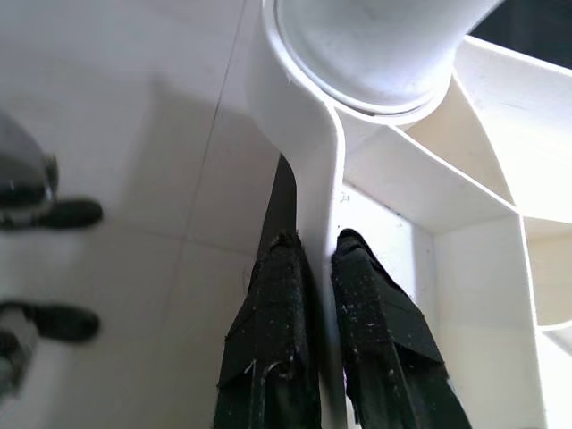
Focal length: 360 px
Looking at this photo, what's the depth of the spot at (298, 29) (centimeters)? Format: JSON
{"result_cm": 9.4}

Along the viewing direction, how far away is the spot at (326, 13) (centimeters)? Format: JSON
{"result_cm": 8.9}

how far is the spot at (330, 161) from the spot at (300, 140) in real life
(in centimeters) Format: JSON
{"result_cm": 1.8}

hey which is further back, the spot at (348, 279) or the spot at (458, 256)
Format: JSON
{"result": "spot at (458, 256)"}

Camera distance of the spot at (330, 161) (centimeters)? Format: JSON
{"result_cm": 8.8}

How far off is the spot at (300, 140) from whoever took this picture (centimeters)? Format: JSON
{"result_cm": 10.3}

